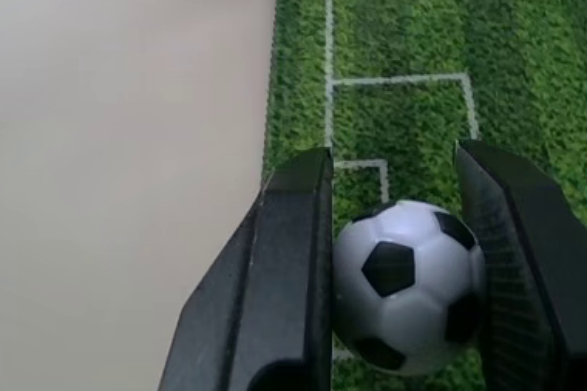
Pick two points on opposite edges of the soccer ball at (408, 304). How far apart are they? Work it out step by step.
Actual size ≈ 2.2 cm
Opposite edges: (408, 201), (408, 374)
Size in the image = 374 − 201 = 173 px
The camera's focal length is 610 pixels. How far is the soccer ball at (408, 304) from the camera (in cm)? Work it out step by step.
Distance from the camera = focal length × actual size ÷ size in the image = 610 × 2.2 ÷ 173 = 7.8 cm
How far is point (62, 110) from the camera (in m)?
0.136
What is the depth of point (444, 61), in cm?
13.6
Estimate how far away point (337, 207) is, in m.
0.116
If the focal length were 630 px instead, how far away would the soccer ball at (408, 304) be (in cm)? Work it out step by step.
Distance from the camera = focal length × actual size ÷ size in the image = 630 × 2.2 ÷ 173 = 8.0 cm
